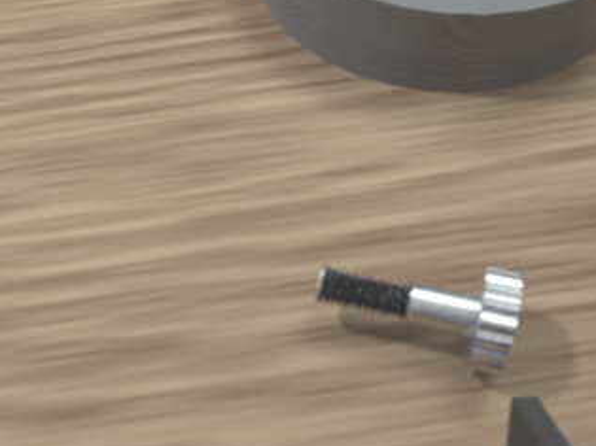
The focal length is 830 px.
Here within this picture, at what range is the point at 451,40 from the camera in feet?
0.61

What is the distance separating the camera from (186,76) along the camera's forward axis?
0.20m

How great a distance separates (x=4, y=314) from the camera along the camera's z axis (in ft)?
0.54

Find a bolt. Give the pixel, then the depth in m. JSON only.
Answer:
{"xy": [439, 308], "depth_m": 0.152}

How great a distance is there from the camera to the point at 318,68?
0.669 ft

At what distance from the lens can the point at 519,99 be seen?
0.20m

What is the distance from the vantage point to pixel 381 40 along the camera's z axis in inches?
7.53

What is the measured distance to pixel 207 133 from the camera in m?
0.19

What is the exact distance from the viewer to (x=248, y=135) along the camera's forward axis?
0.630ft
